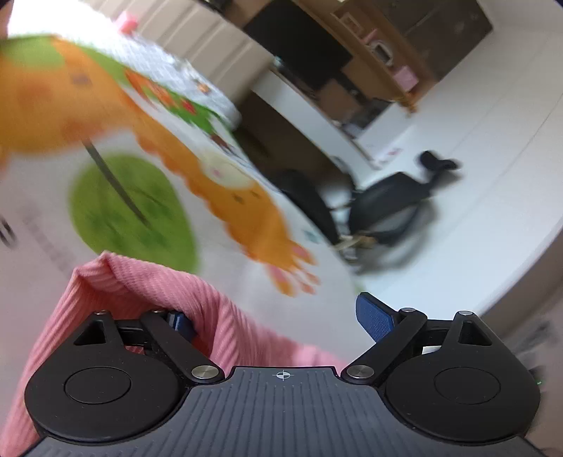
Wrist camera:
Estimate depth: the mat at (x=218, y=260). In inches, please. -> 11.4 inches
Work out how far the chair at (x=391, y=204) is from the camera's viewpoint. In inches, please. -> 41.9 inches
Taking the surface at (x=460, y=407) as the reference, how far behind it is the surface at (x=397, y=279) in depth in inches? -> 39.9 inches
Is the camera closer to the surface at (x=268, y=135) than to the surface at (x=194, y=142)? -> no
Quick check: how far is the surface at (x=215, y=186) from the mat at (x=218, y=260) in inches? -> 4.5 inches
Between the surface at (x=337, y=60) and the chair at (x=391, y=204), how far is it in inches? -> 43.4 inches
